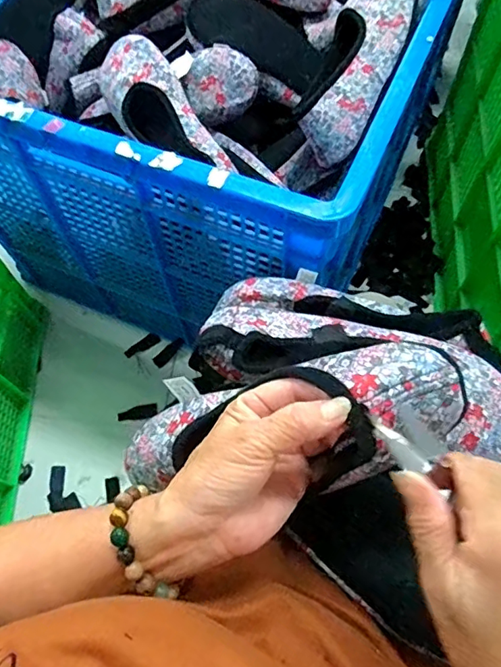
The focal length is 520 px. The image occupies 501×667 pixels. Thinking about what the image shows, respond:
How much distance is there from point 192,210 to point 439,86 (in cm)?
109.7

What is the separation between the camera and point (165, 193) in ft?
1.977

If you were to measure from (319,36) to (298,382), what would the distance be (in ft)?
2.040

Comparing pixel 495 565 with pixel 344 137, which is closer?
pixel 495 565

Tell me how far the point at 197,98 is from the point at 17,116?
0.220 meters

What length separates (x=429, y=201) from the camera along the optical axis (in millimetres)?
1218

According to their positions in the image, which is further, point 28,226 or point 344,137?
point 28,226

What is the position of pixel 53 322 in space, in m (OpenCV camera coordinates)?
(-0.398, -0.022, 1.037)

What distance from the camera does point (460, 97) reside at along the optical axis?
1050mm

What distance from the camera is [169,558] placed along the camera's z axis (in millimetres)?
279

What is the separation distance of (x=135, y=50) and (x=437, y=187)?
0.756 metres

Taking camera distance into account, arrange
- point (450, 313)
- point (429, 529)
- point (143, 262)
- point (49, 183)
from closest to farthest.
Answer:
point (429, 529) < point (450, 313) < point (49, 183) < point (143, 262)

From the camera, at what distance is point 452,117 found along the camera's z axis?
3.607ft

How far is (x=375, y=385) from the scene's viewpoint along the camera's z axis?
275mm

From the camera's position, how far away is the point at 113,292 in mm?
956

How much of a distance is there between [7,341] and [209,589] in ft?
2.366

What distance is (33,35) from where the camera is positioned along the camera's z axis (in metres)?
0.965

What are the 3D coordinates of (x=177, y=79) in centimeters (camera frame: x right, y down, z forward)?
(-9.0, -31.4, 63.6)

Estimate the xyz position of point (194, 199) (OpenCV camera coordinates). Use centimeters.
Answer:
(-6.4, -15.5, 59.3)

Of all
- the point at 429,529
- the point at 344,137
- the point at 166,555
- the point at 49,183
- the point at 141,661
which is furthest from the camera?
the point at 49,183

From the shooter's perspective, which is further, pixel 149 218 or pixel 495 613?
pixel 149 218

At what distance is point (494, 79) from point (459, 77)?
9.00 inches

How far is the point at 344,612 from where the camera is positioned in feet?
1.118
